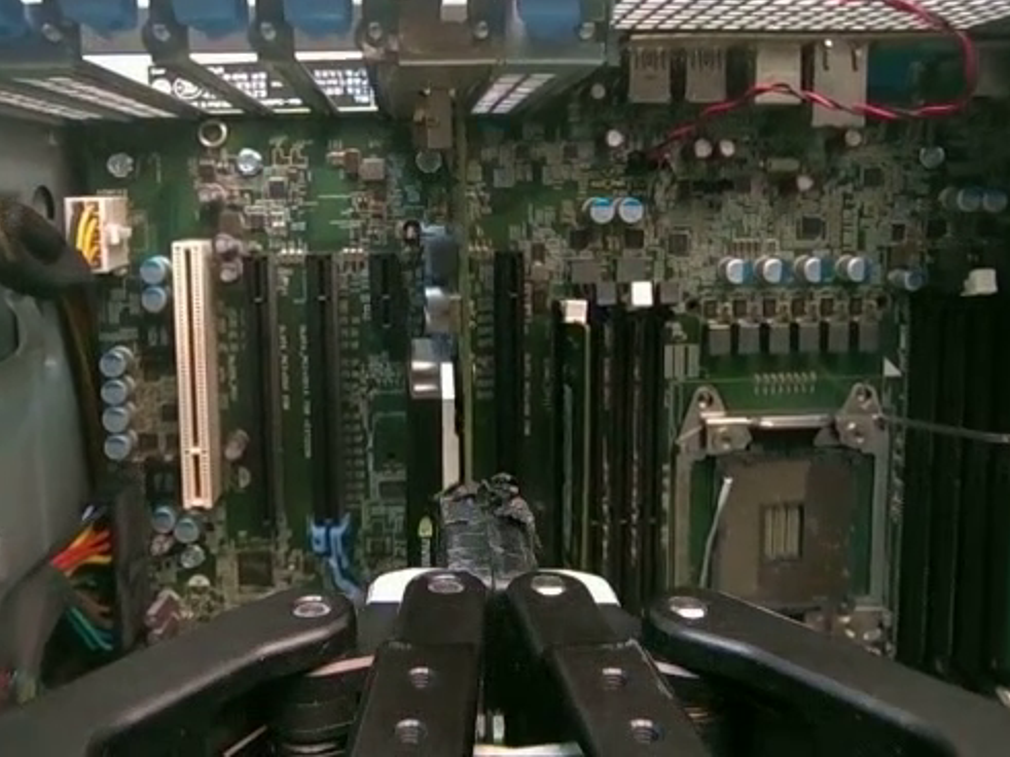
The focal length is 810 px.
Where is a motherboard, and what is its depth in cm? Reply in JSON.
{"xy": [574, 299], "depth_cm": 25.4}
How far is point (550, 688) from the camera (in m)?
0.087
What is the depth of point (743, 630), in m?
0.097
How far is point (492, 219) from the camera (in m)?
0.269
